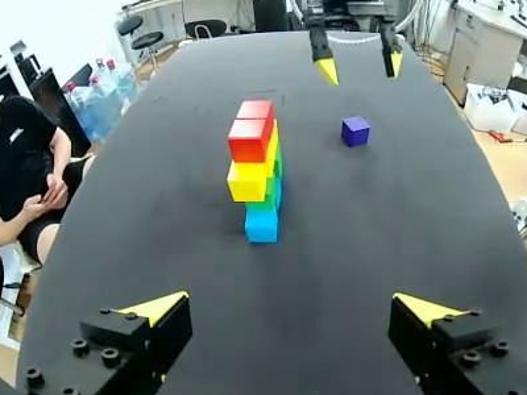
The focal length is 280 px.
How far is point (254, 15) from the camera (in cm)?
219.8
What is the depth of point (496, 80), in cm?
153.3
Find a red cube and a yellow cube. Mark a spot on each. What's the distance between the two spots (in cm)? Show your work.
Red cube: pixel (248, 137), depth ≈ 23.7 cm
Yellow cube: pixel (245, 184), depth ≈ 25.0 cm
Difference across the image ≈ 4.1 cm
Depth difference = 25.0 - 23.7 = 1.3 cm
Straight-line distance = sqrt(difference across the image^2 + depth difference^2) = sqrt(4.1^2 + 1.3^2) = 4.3 cm
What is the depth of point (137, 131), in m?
0.459
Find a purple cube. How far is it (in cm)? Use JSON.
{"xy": [353, 128], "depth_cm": 37.5}
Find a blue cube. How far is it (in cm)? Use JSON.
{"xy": [260, 223], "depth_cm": 28.5}
